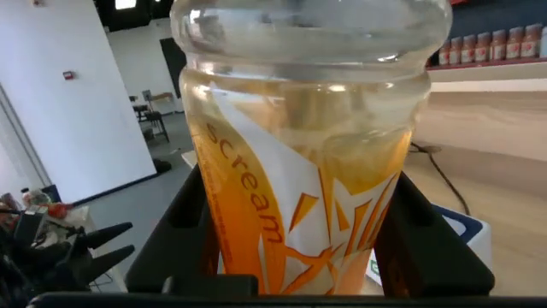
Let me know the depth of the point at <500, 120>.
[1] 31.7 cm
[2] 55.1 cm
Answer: [2] 55.1 cm
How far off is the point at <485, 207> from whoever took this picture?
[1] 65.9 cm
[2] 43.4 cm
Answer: [2] 43.4 cm
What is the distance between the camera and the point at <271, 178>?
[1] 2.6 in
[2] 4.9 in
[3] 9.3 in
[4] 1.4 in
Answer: [1] 2.6 in
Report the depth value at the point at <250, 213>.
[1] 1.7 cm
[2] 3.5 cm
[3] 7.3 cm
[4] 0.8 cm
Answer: [3] 7.3 cm
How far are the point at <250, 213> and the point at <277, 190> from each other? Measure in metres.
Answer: 0.011 m
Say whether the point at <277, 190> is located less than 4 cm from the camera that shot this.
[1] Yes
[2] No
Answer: [2] No
